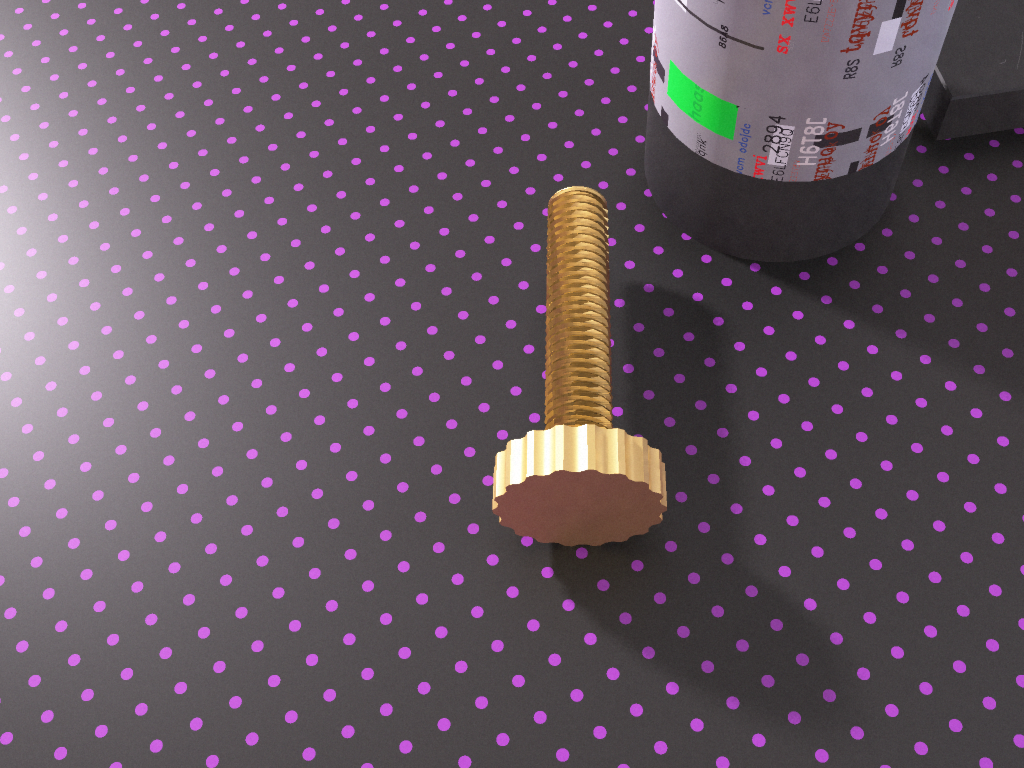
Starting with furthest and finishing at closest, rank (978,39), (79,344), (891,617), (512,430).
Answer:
(978,39) > (79,344) > (512,430) > (891,617)

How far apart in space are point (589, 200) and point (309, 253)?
10.2 centimetres

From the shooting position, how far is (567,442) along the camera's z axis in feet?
1.004

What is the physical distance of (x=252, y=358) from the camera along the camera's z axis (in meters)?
0.382

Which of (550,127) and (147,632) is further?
(550,127)

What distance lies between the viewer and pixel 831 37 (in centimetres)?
31.1

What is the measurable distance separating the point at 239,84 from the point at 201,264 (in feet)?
0.289

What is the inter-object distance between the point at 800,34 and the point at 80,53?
11.64 inches

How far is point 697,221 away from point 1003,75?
12.2 cm

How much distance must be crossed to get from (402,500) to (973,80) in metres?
0.245

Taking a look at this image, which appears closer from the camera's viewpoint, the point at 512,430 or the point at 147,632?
the point at 147,632

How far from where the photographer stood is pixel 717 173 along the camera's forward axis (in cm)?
36.8

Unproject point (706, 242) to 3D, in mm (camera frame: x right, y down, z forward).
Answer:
(66, -48, 397)

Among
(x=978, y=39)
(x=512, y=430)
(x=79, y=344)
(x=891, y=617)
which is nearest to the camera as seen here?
(x=891, y=617)

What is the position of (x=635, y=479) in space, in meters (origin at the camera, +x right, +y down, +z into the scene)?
(0.032, 0.025, 0.306)

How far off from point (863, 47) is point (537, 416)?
0.468ft

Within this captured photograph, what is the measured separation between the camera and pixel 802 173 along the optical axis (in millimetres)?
356

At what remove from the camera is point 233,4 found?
0.477 m

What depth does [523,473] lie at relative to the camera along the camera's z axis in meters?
0.308

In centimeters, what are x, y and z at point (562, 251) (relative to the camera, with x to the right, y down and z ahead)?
(1.6, -4.1, 36.1)

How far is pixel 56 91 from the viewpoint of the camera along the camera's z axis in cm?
45.4

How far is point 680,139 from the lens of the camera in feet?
1.214
